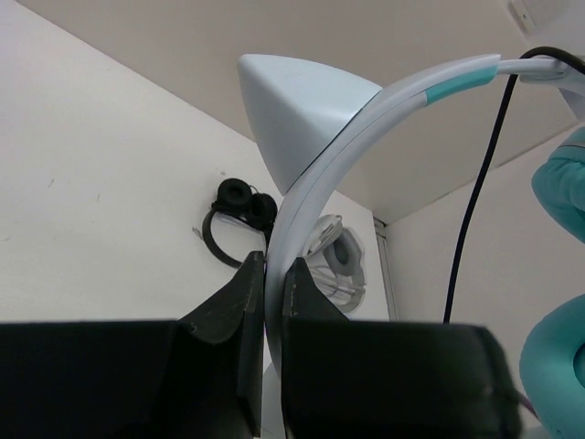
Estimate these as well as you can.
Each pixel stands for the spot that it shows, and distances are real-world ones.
Going straight from pixel (x=57, y=310) to pixel (x=135, y=70) covers 49.5 centimeters.
The camera's distance to pixel (x=320, y=31) comes out to 63.9 centimeters.
Compared with pixel (x=1, y=281), pixel (x=135, y=70) is farther from the lens by 29.0 centimeters.
The distance between the lens and pixel (x=57, y=310) is 45.2 centimeters.
The distance between the lens and pixel (x=362, y=256) is 81.8 centimeters.
